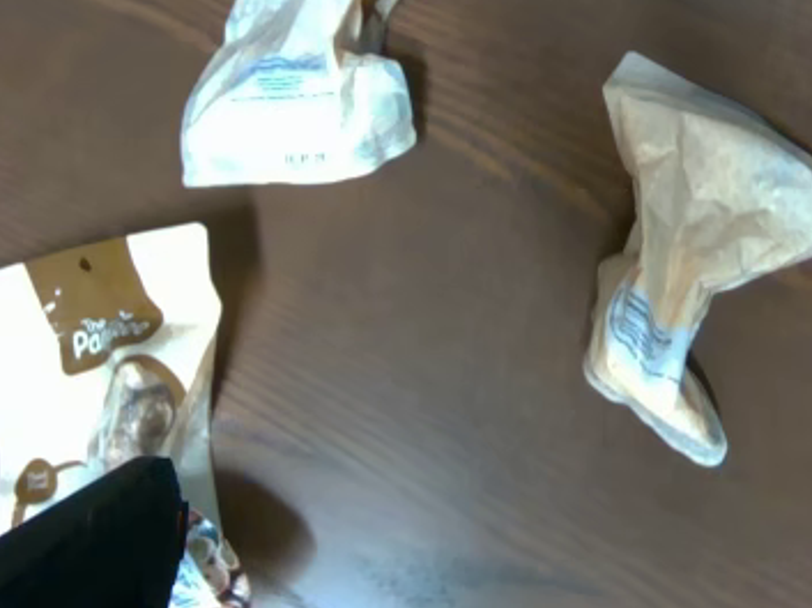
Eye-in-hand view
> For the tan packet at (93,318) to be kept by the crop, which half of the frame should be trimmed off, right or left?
right
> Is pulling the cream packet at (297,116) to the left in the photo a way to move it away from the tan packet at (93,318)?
no
